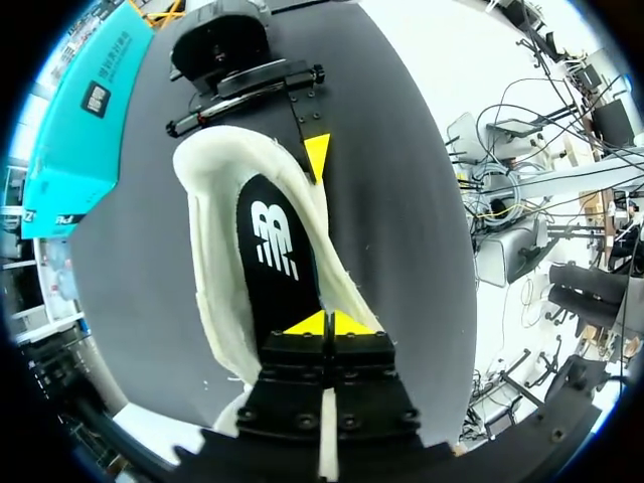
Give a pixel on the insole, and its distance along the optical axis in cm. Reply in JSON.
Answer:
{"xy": [277, 243], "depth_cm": 14.6}

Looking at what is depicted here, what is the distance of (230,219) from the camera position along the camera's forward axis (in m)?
0.135

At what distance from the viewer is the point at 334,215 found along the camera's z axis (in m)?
0.187

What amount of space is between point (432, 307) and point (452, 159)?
882 millimetres

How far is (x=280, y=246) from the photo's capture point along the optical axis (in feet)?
0.478

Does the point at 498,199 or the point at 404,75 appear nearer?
the point at 404,75

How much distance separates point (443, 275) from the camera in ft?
0.628

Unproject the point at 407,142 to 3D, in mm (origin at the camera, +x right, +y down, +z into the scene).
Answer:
(81, -95, 188)

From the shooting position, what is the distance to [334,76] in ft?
0.604

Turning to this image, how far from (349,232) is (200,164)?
0.446 ft

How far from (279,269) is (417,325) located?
152 mm

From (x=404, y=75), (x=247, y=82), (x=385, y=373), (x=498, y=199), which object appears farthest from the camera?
(x=498, y=199)

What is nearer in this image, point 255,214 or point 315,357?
point 315,357

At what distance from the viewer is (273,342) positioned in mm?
79

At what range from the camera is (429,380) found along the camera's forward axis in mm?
197

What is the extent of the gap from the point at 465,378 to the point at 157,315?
0.419 meters

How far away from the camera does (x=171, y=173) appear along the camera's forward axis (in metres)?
0.184

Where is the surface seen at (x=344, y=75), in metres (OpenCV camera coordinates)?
(0.020, -0.178, 0.184)
